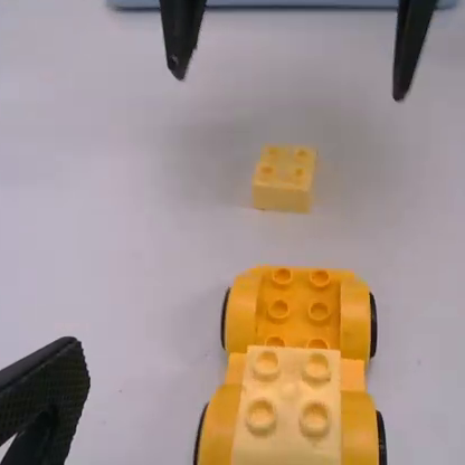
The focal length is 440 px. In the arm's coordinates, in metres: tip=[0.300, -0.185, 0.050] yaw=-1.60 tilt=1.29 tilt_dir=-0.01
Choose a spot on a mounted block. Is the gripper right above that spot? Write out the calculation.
Mounted block: at (290, 404)
Spot straight below the gripper: (310, 438)
Error right in the image ≈ -0.006 m
Error up in the image ≈ 0.011 m
Image right, in the arm's axes = (cos(yaw), sin(yaw)) = (cos(-1.60), sin(-1.60)) = (-0.029, -1.000)
Image up, in the arm's axes = (-sin(yaw), cos(yaw)) = (1.000, -0.029)
Move = error right × image right + error up × image up = -0.006 × (-0.029, -1.000) + 0.011 × (1.000, -0.029) = (0.011, 0.006) m
New position = tip + move = (0.300, -0.185) + (0.011, 0.006) = (0.311, -0.179) m
Length of the move = √(0.011² + 0.006²) = 0.013 m
Lined up (within 0.02 m)? 0.013 < 0.02, so yes
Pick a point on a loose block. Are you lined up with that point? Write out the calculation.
Loose block: at (284, 195)
Spot straight below the gripper: (310, 438)
Error right in the image ≈ -0.013 m
Error up in the image ≈ 0.133 m
Image right, in the arm's axes = (cos(yaw), sin(yaw)) = (cos(-1.60), sin(-1.60)) = (-0.029, -1.000)
Image up, in the arm's axes = (-sin(yaw), cos(yaw)) = (1.000, -0.029)
Move = error right × image right + error up × image up = -0.013 × (-0.029, -1.000) + 0.133 × (1.000, -0.029) = (0.133, 0.009) m
New position = tip + move = (0.300, -0.185) + (0.133, 0.009) = (0.433, -0.176) m
Length of the move = √(0.133² + 0.009²) = 0.133 m
Lined up (within 0.02 m)? 0.133 ≥ 0.02, so no
